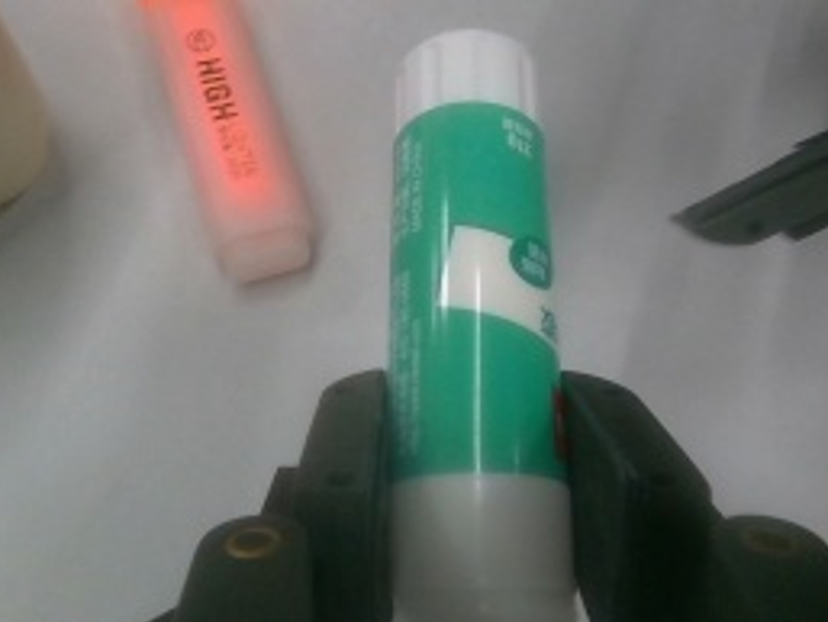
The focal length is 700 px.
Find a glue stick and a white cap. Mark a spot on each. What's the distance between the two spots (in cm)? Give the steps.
Glue stick: pixel (484, 617), depth ≈ 7.2 cm
White cap: pixel (468, 66), depth ≈ 9.0 cm
Gap in the image plane ≈ 6.5 cm
Depth gap = 9.0 - 7.2 = 1.8 cm
Straight-line distance = √(gap in the image plane² + depth gap²) = √(6.5² + 1.8²) = 6.7 cm
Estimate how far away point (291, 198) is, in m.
0.173
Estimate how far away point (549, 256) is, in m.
0.088
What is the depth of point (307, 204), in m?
0.187
